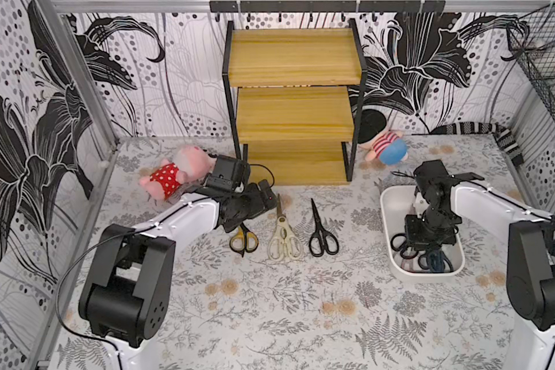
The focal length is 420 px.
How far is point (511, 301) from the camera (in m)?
0.571
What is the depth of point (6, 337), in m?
0.839
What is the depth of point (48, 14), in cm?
93.9
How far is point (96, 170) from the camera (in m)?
1.224
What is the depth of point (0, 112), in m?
0.809
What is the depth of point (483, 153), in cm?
120.9
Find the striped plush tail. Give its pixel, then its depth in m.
(503, 134), 1.234 m
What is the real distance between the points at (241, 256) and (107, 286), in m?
0.487
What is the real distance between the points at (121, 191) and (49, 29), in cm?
42.2
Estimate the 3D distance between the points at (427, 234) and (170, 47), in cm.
75.5
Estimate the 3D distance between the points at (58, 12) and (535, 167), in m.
1.272
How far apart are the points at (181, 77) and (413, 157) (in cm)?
67.6
